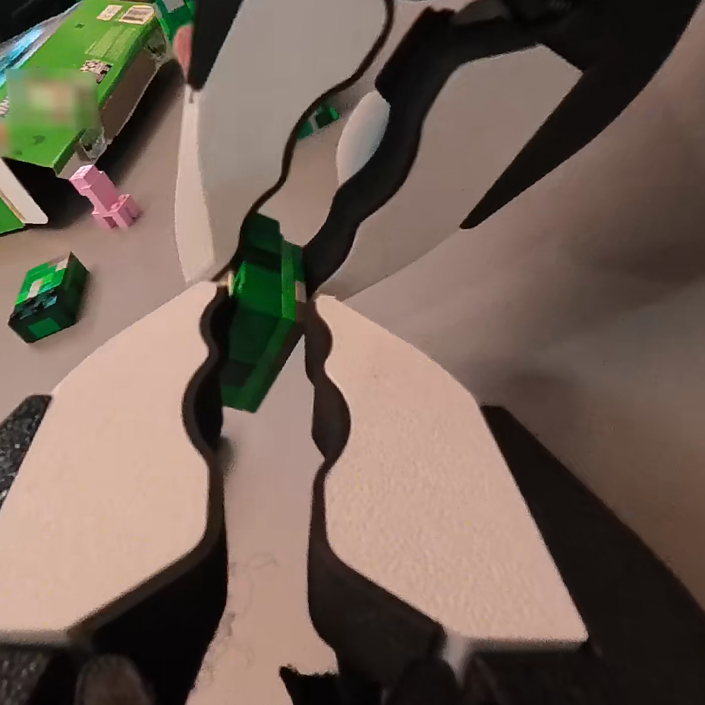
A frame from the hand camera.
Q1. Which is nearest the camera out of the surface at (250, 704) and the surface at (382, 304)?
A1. The surface at (250, 704)

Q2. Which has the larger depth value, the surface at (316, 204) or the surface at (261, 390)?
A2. The surface at (316, 204)

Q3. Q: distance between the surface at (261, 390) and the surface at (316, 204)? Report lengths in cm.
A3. 17.7 cm

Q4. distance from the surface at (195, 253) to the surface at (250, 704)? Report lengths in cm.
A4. 12.0 cm

